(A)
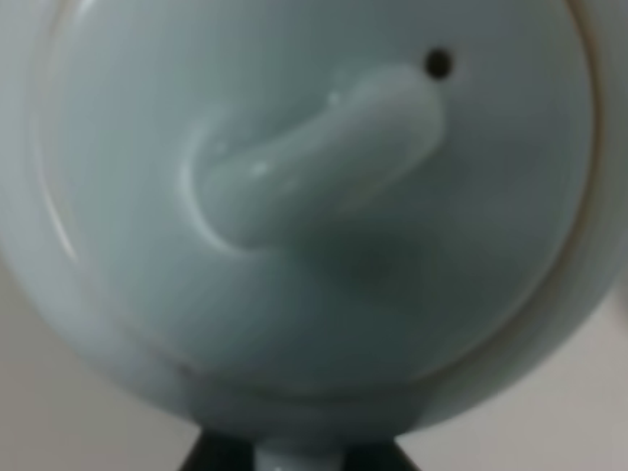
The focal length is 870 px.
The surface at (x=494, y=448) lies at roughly 0.317 metres from the camera.
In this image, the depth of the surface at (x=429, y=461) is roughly 0.354 metres.
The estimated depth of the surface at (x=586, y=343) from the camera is 0.249 metres.
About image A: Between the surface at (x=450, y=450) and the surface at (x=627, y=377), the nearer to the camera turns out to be the surface at (x=627, y=377).
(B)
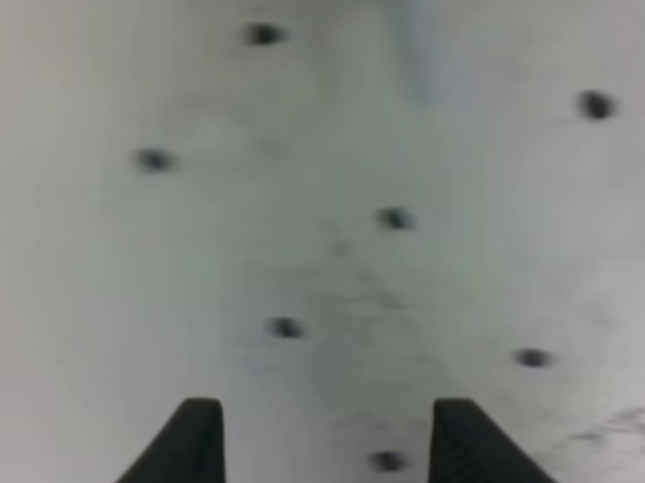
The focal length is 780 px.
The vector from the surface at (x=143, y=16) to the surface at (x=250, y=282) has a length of 0.111 metres.
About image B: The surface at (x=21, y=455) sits 0.364 metres from the camera.
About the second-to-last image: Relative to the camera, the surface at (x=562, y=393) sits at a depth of 0.272 metres.
